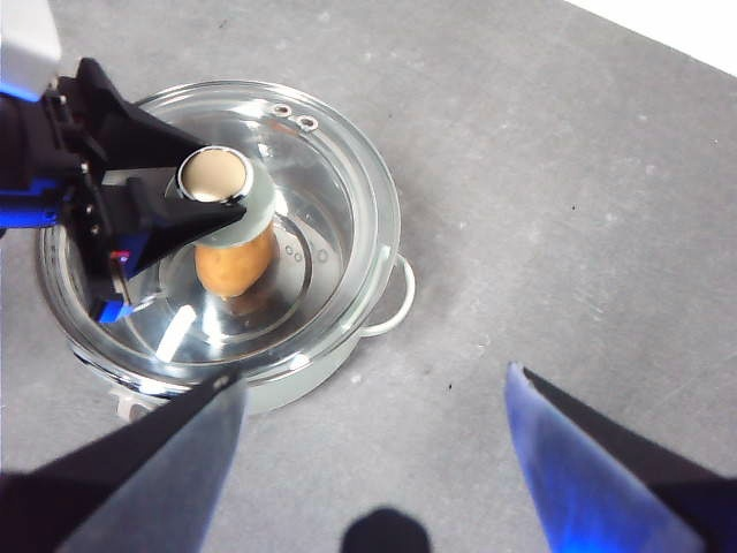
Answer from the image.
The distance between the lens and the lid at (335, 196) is 41.1 centimeters.
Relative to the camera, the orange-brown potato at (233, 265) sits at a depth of 39.4 centimeters.
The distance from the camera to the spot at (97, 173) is 29.3 centimeters.
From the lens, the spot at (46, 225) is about 28.0 centimeters away.
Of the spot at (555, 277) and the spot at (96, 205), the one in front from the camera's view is the spot at (96, 205).
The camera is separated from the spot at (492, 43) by 63.6 centimeters.
